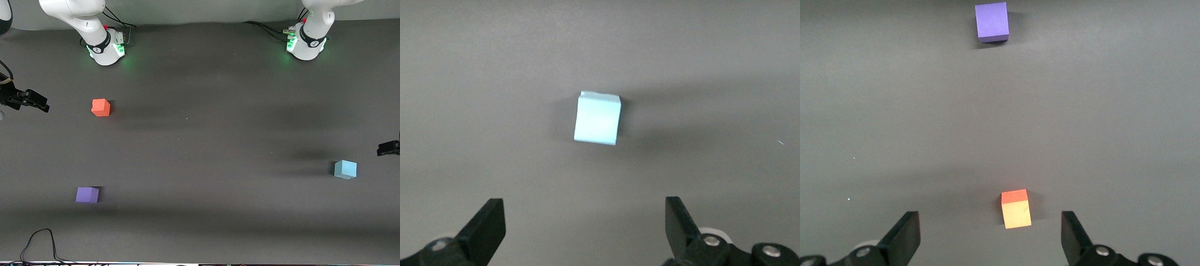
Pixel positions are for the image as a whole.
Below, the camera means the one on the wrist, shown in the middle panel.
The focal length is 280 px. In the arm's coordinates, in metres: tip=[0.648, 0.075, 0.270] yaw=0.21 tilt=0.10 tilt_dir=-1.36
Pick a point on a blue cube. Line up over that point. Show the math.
Blue cube: pixel (599, 119)
Spot straight below the gripper: (595, 129)
Gap right in the picture ≈ 0.005 m
Gap up in the picture ≈ 0.013 m
Picture right, in the arm's axes = (cos(yaw), sin(yaw)) = (cos(0.21), sin(0.21)) = (0.978, 0.208)
Picture up, in the arm's axes = (-sin(yaw), cos(yaw)) = (-0.208, 0.978)
Move = gap right × picture right + gap up × picture up = 0.005 × (0.978, 0.208) + 0.013 × (-0.208, 0.978) = (0.002, 0.014) m
Goal = tip + move = (0.648, 0.075) + (0.002, 0.014) = (0.650, 0.089) m
Length of the move = √(0.002² + 0.014²) = 0.014 m
Lined up already (within 0.02 m)? 0.014 < 0.02, so yes
